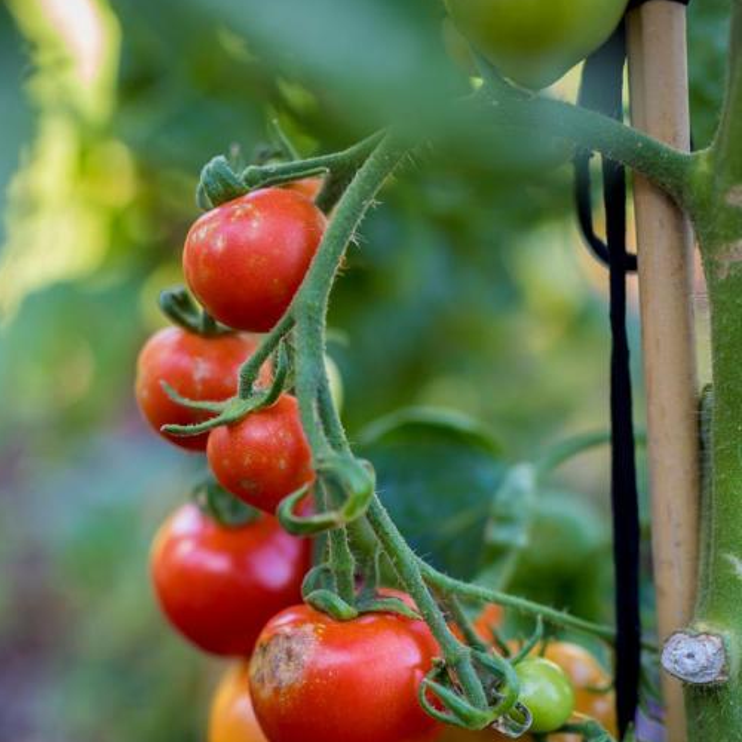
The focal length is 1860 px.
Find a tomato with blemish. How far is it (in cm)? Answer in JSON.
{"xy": [345, 692], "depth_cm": 40.3}
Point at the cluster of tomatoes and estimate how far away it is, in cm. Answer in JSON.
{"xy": [368, 668], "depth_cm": 40.4}
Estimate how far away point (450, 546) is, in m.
0.551
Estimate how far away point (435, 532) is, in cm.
54.8
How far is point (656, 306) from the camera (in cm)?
43.3
